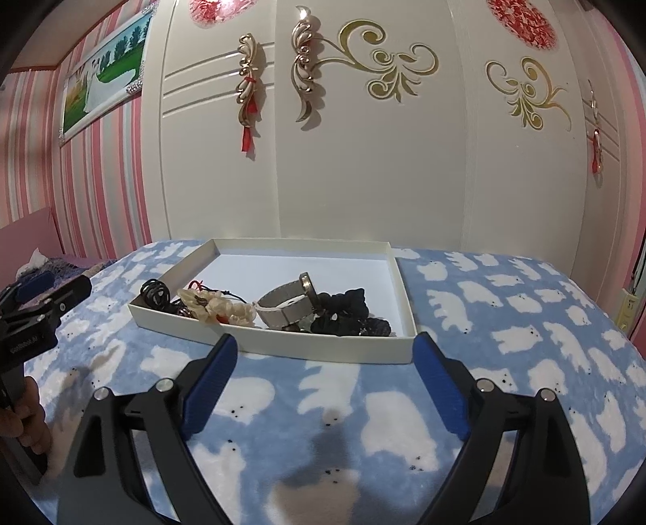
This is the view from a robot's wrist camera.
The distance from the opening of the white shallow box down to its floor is 2.8 centimeters.
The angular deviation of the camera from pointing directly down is 65°.
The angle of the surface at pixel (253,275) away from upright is 89°.
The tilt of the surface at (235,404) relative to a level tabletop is 0°.
